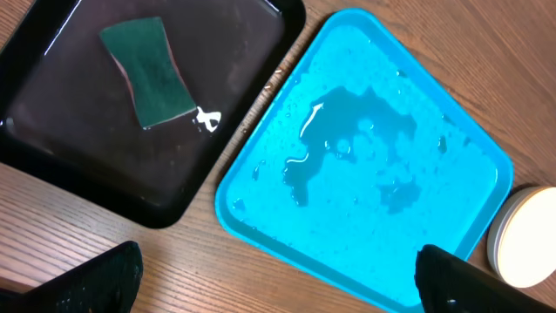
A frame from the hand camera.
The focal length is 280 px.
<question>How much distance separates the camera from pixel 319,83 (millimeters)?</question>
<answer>337 mm</answer>
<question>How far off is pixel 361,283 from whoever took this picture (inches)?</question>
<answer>16.3 in</answer>
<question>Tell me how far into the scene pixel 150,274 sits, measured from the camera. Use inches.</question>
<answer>12.7 in</answer>
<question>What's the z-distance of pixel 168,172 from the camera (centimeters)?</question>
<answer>30.4 cm</answer>
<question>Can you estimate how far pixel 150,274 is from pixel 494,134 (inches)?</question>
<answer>21.0 in</answer>
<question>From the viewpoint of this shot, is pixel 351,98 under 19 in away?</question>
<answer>yes</answer>
